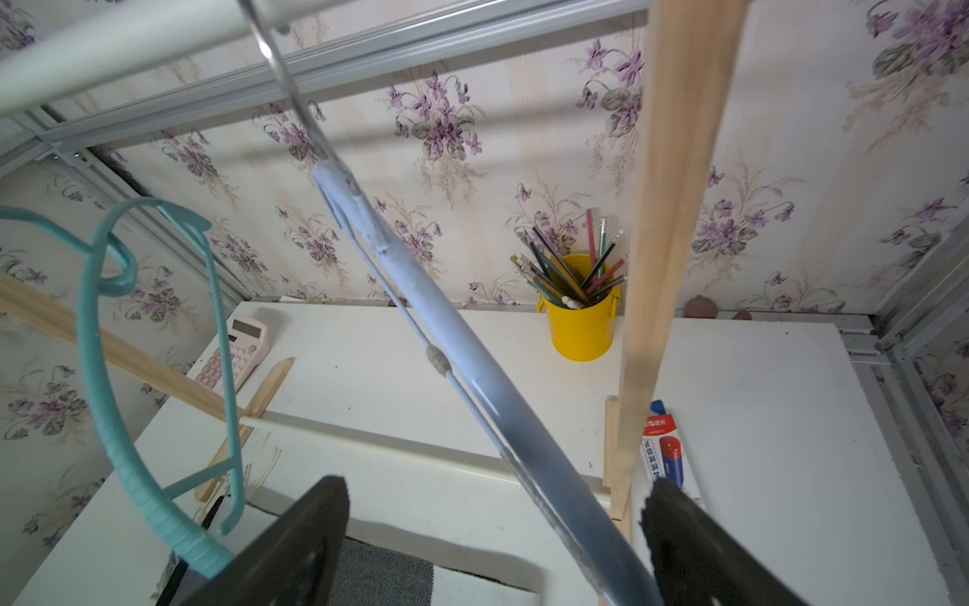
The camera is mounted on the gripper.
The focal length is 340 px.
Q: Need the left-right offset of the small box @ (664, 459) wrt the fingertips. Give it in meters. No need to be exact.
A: Close to 0.20 meters to the right.
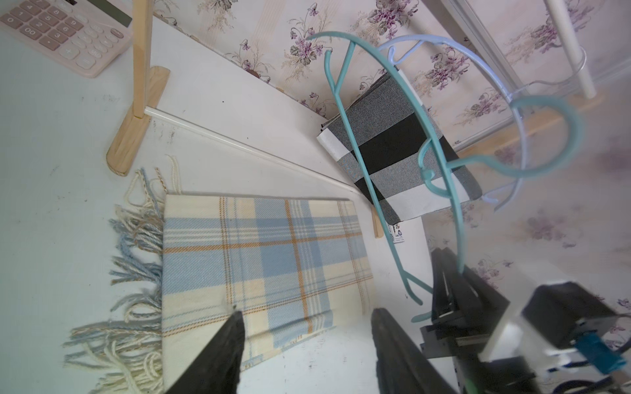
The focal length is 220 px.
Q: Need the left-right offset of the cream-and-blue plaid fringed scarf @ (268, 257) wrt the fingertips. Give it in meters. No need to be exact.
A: Close to 0.08 meters to the left.
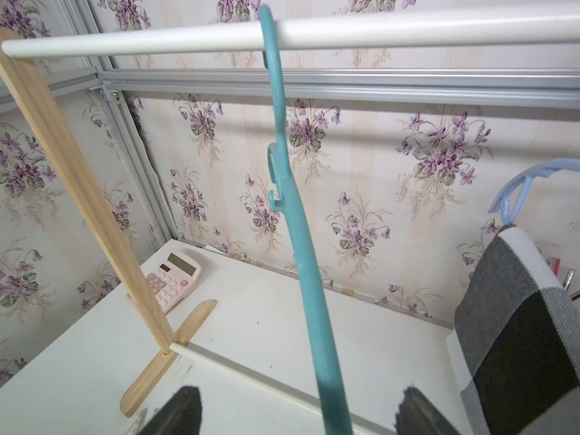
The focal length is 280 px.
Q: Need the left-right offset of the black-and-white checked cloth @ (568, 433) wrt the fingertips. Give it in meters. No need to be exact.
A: Close to 0.19 meters to the right.
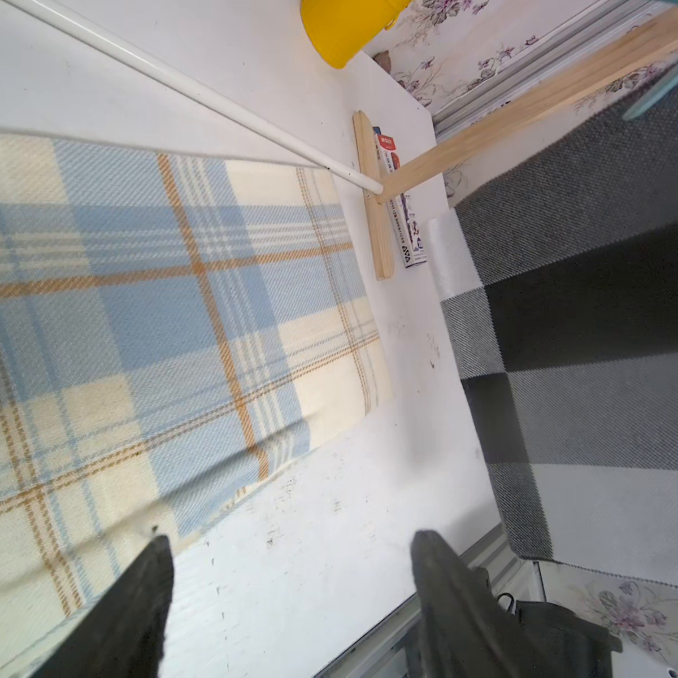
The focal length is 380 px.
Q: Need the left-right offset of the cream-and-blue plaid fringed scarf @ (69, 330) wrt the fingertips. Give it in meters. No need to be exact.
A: Close to 0.13 meters to the left.
